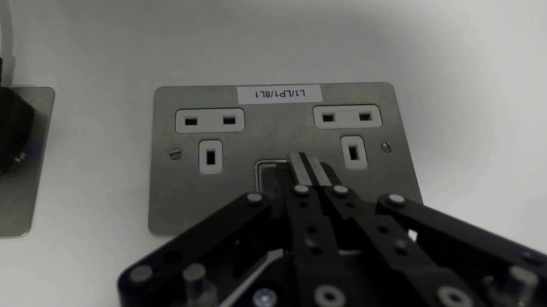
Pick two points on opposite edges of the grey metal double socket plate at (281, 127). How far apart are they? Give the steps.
Physical size ≈ 14.8 cm
Edge pixels: (150, 163), (404, 130)
Apparent size = √((404 - 150)² + (163 - 130)²) = 256 px
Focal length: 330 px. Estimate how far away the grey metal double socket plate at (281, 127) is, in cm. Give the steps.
Depth = focal length × physical size / apparent size = 330 × 14.8 / 256 = 19.1 cm
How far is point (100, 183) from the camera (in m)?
0.177
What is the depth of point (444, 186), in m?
0.182
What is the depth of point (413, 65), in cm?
21.0
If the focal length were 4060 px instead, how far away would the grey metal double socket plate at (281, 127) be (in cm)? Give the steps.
Depth = focal length × physical size / apparent size = 4060 × 14.8 / 256 = 234.7 cm
